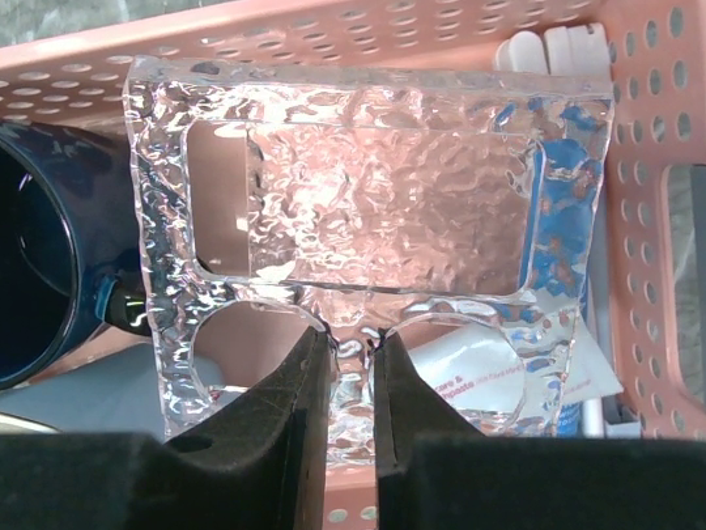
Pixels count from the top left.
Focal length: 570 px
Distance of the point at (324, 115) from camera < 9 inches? Yes
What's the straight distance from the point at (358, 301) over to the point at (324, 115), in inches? Looks like 1.6 inches.
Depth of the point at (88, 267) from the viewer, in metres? Depth: 0.181 metres.
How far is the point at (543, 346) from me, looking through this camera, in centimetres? Around 12.9 centimetres.
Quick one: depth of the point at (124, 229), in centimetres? Roughly 20.0 centimetres from the viewpoint.
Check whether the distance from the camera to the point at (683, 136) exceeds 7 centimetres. Yes
